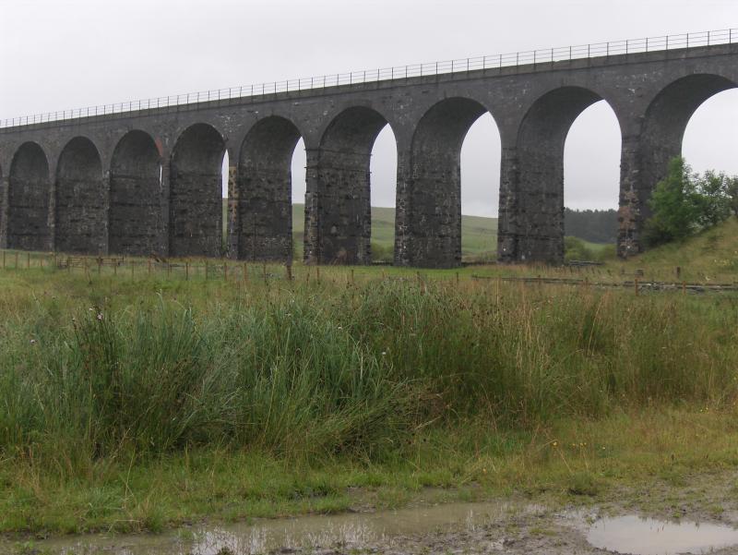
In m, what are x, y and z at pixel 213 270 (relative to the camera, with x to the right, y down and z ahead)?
(-5.09, -0.24, 29.36)

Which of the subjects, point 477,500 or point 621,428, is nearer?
point 477,500

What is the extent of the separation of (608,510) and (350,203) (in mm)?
36037

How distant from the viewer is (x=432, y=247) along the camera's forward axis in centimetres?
3838

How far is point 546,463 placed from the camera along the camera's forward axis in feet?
25.5

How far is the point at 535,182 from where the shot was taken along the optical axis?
36.0 metres

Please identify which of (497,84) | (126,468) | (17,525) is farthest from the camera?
(497,84)

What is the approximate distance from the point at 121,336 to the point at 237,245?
36.5 m

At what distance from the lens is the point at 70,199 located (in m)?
55.3

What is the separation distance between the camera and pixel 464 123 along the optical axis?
128 ft

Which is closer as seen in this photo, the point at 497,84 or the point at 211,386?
the point at 211,386

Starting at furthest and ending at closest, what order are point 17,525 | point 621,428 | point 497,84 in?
point 497,84 > point 621,428 > point 17,525

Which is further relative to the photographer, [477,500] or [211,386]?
[211,386]

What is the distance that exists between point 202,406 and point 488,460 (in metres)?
2.53

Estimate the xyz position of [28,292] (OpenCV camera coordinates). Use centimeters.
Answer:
(-762, 33, 2005)

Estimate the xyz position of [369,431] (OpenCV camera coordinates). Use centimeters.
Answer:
(0, 140, 816)

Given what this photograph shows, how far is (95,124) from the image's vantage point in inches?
2034

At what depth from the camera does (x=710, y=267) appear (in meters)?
29.3

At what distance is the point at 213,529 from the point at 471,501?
6.55 ft

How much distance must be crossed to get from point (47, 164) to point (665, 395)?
182 ft

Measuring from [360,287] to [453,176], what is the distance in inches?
1065

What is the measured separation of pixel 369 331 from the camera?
32.0 feet

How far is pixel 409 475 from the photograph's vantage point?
744 cm
